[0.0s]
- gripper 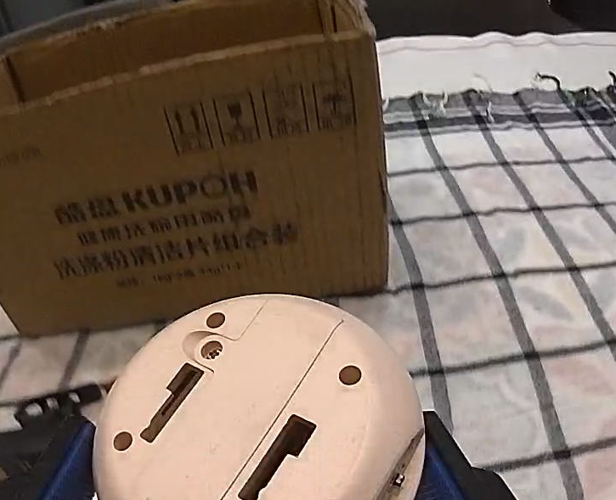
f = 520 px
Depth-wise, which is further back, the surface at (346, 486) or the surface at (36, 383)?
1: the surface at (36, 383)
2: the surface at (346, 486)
1
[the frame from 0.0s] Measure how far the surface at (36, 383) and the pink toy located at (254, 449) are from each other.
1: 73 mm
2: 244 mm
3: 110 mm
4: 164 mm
2
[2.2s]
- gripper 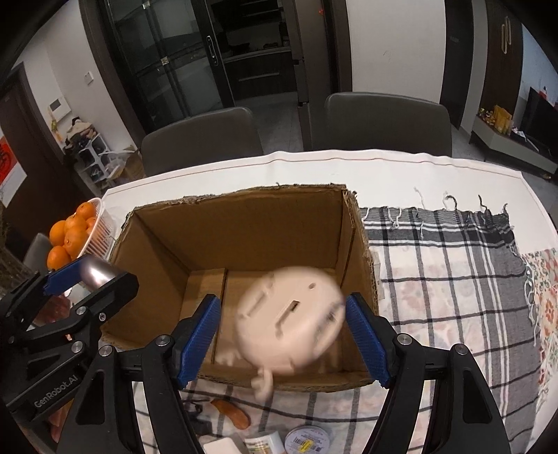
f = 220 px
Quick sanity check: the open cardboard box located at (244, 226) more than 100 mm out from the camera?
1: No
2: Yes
2
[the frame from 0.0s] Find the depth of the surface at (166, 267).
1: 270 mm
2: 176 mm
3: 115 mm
1
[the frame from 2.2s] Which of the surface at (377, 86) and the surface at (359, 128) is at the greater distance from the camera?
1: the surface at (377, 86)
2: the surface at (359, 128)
1
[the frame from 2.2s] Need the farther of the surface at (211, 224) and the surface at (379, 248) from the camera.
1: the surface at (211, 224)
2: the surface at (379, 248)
2
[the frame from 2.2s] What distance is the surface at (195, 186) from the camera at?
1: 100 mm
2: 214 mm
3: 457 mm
3
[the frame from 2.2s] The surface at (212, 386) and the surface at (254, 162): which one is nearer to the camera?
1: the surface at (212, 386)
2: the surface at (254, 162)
1
